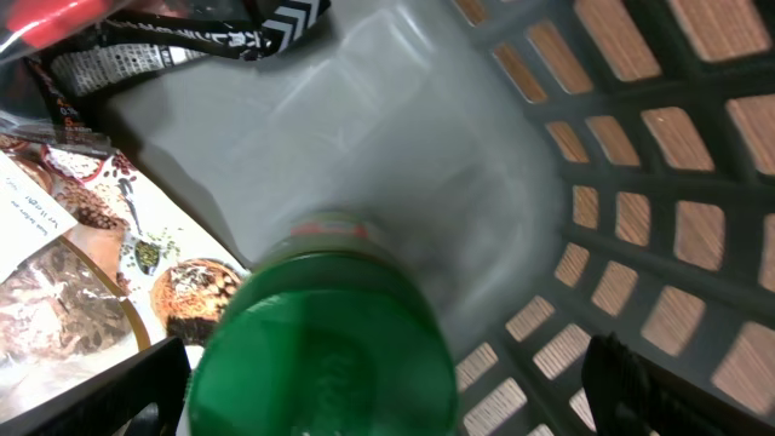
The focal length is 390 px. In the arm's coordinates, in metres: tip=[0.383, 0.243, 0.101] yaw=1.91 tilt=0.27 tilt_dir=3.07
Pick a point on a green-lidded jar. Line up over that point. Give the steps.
Green-lidded jar: at (327, 362)
Going straight down, the gripper lands at: (383, 358)
Gap right in the image ≈ -0.013 m
Gap up in the image ≈ 0.010 m
Image right, in the arm's axes = (cos(yaw), sin(yaw)) = (cos(1.91), sin(1.91)) = (-0.333, 0.943)
Image up, in the arm's axes = (-sin(yaw), cos(yaw)) = (-0.943, -0.333)
Move = gap right · image right + gap up · image up = -0.013 · (-0.333, 0.943) + 0.010 · (-0.943, -0.333) = (-0.005, -0.016) m
Target = tip + move = (0.383, 0.243) + (-0.005, -0.016) = (0.378, 0.227) m
Length of the move = √((-0.005)² + (-0.016)²) = 0.017 m
Lined up to begin with (within 0.02 m)? 0.017 < 0.02, so yes
